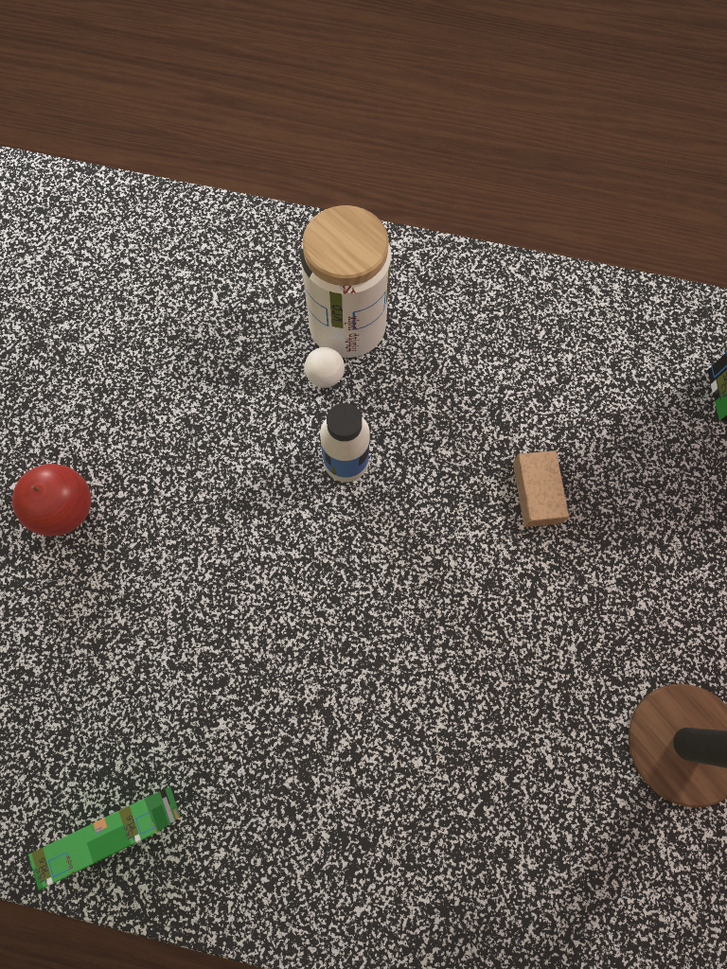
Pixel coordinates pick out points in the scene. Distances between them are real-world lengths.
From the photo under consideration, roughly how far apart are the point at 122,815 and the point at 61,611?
0.202m

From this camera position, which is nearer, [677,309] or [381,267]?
[381,267]

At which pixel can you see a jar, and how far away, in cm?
(346, 279), 58.0 cm

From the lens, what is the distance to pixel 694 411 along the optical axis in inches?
27.43

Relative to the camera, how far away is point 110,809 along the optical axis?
582 millimetres

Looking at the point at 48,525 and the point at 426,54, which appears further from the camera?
the point at 426,54

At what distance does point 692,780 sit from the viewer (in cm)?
58.6

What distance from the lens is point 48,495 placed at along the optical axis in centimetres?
60.2

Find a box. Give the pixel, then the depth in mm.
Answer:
(540, 488), 644 mm

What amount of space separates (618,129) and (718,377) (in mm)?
1250

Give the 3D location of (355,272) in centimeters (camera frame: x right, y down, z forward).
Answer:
(-0.7, -17.8, 57.7)

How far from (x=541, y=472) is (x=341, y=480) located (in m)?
0.191

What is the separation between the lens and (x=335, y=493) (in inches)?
26.27

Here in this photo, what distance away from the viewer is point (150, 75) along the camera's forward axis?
169.4 cm

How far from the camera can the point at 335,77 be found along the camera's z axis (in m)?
1.697

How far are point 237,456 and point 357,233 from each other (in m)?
0.239

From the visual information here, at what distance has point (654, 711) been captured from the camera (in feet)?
1.975

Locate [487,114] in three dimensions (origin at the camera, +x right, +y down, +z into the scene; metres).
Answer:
(0.301, -0.895, 1.666)
